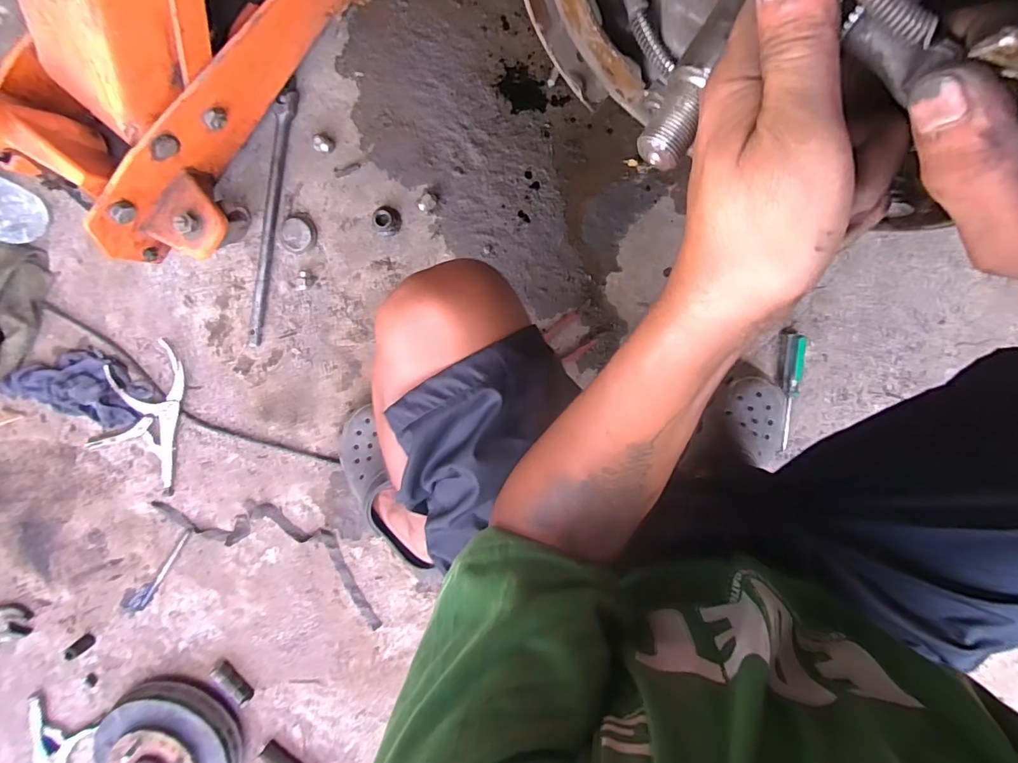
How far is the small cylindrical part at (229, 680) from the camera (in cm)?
80.4
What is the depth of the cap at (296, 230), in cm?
69.1
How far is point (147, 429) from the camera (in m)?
0.727
